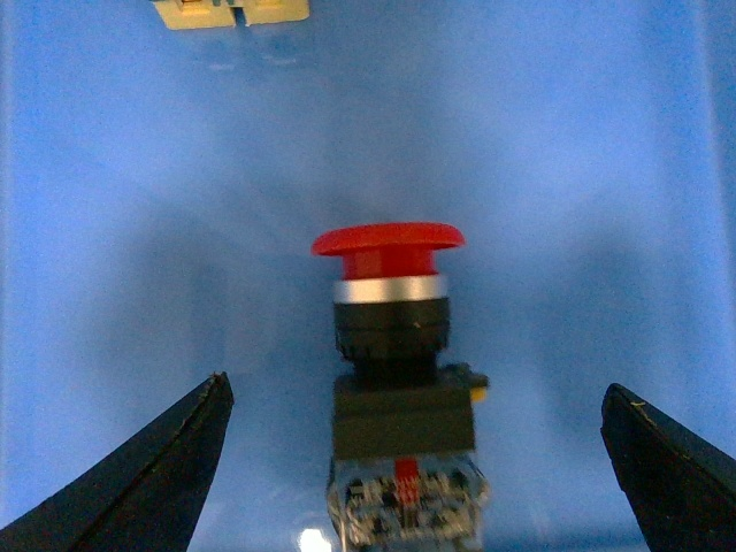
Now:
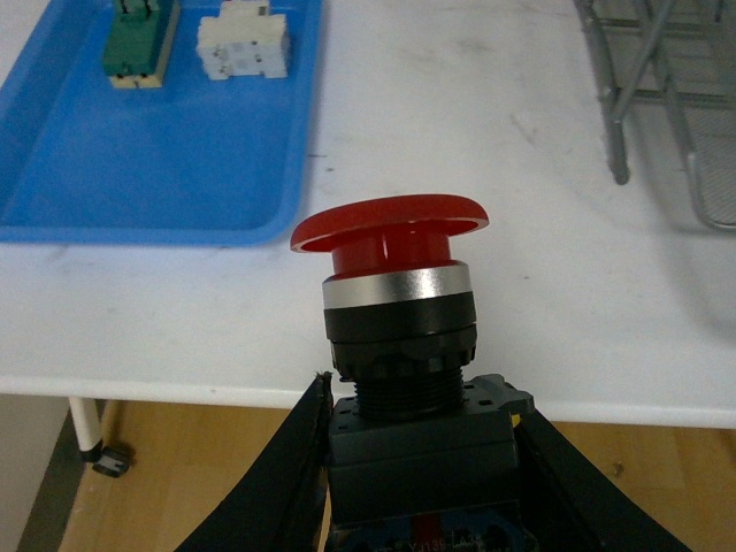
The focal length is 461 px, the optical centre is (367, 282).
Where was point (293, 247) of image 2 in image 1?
moved
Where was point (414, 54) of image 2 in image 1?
out of view
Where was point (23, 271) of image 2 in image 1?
out of view
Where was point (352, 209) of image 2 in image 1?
moved
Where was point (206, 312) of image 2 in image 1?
out of view
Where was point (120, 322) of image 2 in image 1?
out of view
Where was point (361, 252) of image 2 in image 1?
moved
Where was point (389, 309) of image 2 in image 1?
moved
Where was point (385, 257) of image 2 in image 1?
moved
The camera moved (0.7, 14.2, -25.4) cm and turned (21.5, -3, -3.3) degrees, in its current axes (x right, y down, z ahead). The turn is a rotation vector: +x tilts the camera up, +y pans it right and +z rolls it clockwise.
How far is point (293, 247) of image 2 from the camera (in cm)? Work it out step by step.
Same point in image 1: it moved, so can't triangulate
Depth ≈ 9.1 cm
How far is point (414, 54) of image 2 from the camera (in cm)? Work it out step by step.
Same point in image 1: out of view, so can't triangulate
Depth ≈ 44.9 cm
